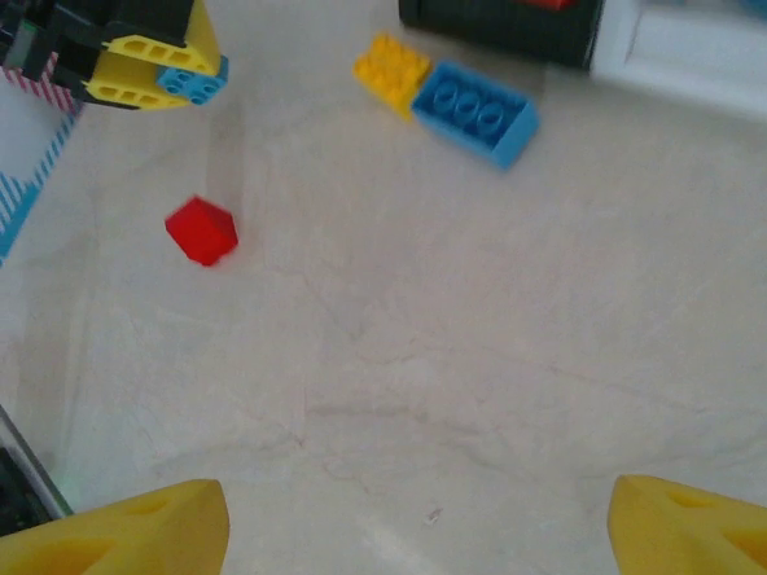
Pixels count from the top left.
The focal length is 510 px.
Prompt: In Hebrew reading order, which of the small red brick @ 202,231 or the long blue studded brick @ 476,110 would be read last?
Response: the small red brick

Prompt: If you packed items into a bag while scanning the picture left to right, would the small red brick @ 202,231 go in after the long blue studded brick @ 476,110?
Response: no

